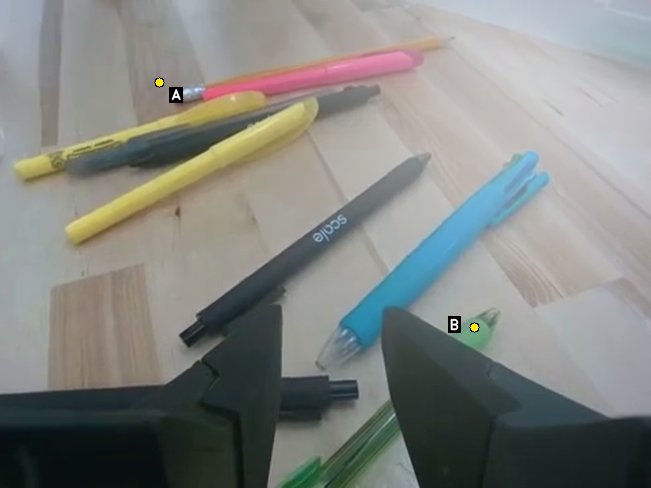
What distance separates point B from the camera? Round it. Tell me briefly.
The depth of point B is 6 inches.

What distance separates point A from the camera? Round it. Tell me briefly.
The z-distance from the camera to point A is 11 inches.

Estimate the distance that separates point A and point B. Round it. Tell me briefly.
From point A to point B it is 9 inches.

